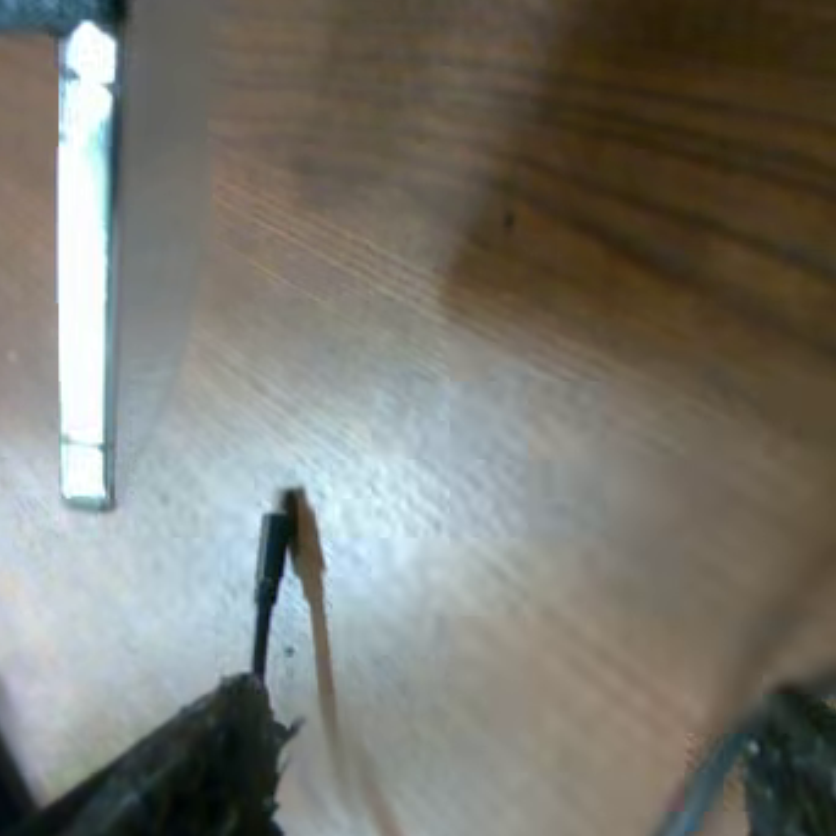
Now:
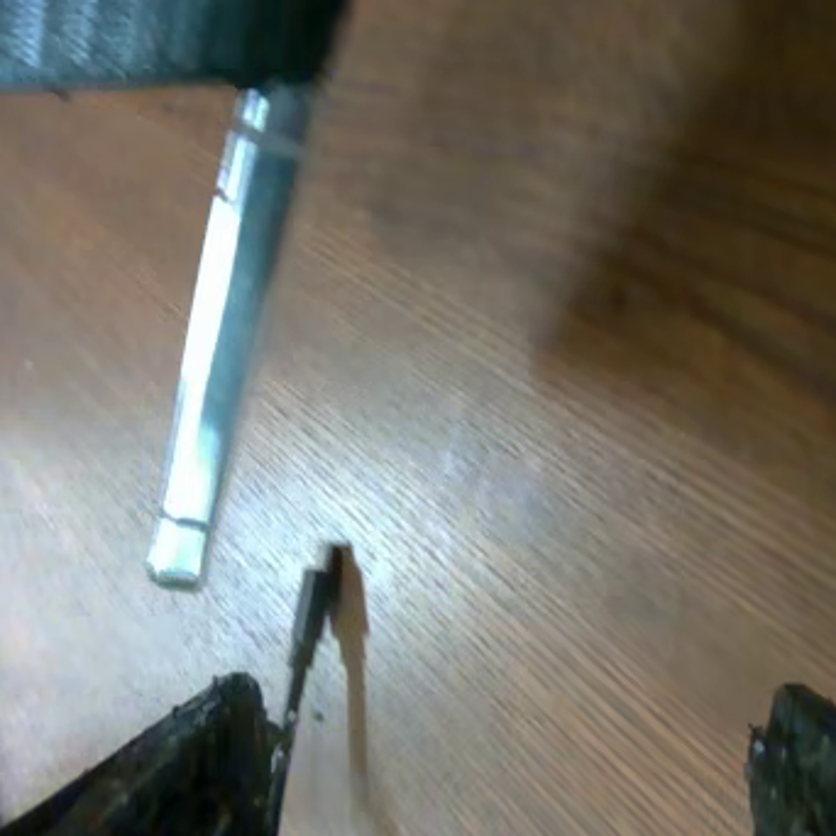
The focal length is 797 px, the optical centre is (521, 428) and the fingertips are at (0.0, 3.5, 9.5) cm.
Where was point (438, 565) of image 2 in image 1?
[378, 496]
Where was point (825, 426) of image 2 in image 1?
[691, 318]
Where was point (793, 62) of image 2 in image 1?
out of view
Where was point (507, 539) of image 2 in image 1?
[434, 462]
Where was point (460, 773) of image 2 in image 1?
[414, 685]
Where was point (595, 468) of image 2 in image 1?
[502, 383]
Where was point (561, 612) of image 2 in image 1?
[484, 524]
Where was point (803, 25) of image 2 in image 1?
out of view
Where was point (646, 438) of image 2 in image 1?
[542, 350]
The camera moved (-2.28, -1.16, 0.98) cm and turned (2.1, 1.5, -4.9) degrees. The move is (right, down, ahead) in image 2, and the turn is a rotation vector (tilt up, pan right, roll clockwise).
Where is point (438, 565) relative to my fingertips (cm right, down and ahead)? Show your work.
Match in image 1: (378, 496)
Lens distortion: small
With the camera's turn undone = (378, 496) rotated by (-2.1, -1.5, 4.9) degrees = (349, 512)
Shift in x = 349 − 438 = -89 px
Pixels from centre = 349 − 521 = -172 px
Depth = (focal length × move right − pixels from centre × move ahead) / shift = (797 × (-2.28) − (-172) × 0.98) / (-89) = (-1817.16 − (-168.56)) / (-89) = -1648.6 / (-89) = 18.5 cm
Right of the camera = (x − centre x) × depth / focal length = (438 − 521) × 18.5 / 797 = -1.9 cm
Down from the camera = (y − centre y) × depth / focal length = (565 − 428) × 18.5 / 797 = 3.2 cm
Offset = (right, down, depth) − fingertips = (-1.9, 3.2, 18.5) − (0.0, 3.5, 9.5) = (-1.9, -0.3, 9.0) cm
Would the fingertips close on that exact spot? no
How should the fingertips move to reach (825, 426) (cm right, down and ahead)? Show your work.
Match in image 1: (691, 318)
Lens distortion: small
With the camera's turn undone = (691, 318) rotated by (-2.1, -1.5, 4.9) degrees = (676, 362)
Shift in x = 676 − 825 = -149 px
Pixels from centre = 676 − 521 = 155 px
Depth = (focal length × move right − pixels from centre × move ahead) / shift = (797 × (-2.28) − 155 × 0.98) / (-149) = (-1817.16 − 151.9) / (-149) = -1969.06 / (-149) = 13.2 cm
Right of the camera = (x − centre x) × depth / focal length = (825 − 521) × 13.2 / 797 = 5.0 cm
Down from the camera = (y − centre y) × depth / focal length = (426 − 428) × 13.2 / 797 = 0.0 cm
Offset = (right, down, depth) − fingertips = (5.0, 0.0, 13.2) − (0.0, 3.5, 9.5) = (5.0, -3.5, 3.7) cm
Would the fingertips close on that exact spot? no
